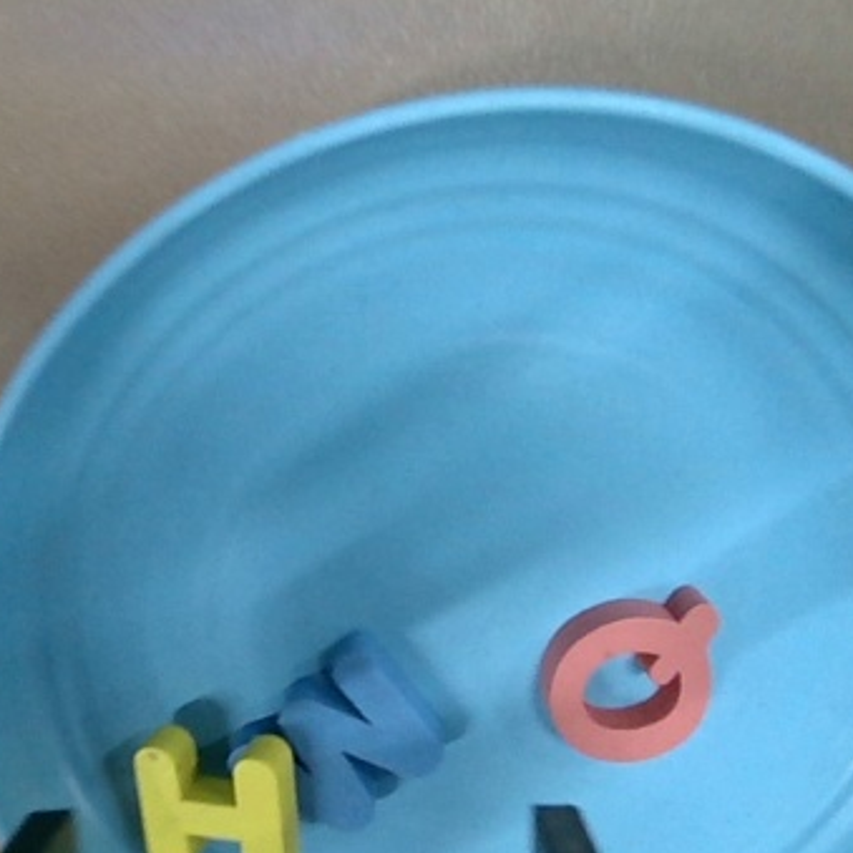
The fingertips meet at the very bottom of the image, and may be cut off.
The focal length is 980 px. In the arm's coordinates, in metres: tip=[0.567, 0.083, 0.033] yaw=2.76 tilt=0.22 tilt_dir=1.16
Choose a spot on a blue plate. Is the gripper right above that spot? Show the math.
Blue plate: pixel (474, 366)
Going straight down, the gripper lands at: (314, 739)
Offset right in the image ~ 0.030 m
Offset up in the image ~ 0.072 m
Image right, in the arm's axes = (cos(yaw), sin(yaw)) = (cos(2.76), sin(2.76)) = (-0.928, 0.372)
Image up, in the arm's axes = (-sin(yaw), cos(yaw)) = (-0.372, -0.928)
Move = offset right * image right + offset up * image up = 0.030 * (-0.928, 0.372) + 0.072 * (-0.372, -0.928) = (-0.055, -0.056) m
Goal = tip + move = (0.567, 0.083) + (-0.055, -0.056) = (0.512, 0.027) m
Distance to move = sqrt((-0.055)**2 + (-0.056)**2) = 0.078 m
Lined up (within 0.02 m)? 0.078 >= 0.02, so no
